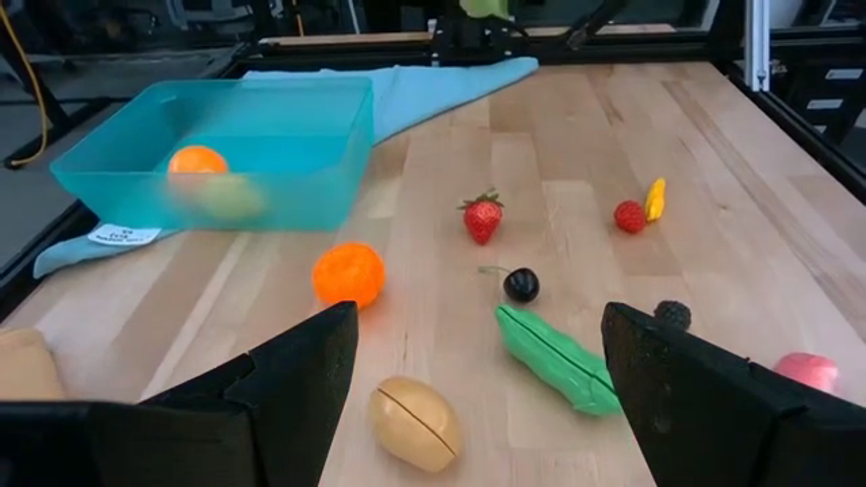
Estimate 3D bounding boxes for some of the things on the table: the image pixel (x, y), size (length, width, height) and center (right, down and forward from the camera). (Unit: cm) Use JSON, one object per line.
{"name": "beige toy food", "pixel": [407, 417], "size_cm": [5.0, 3.3, 3.8], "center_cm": [-0.9, 10.1, 23.1]}

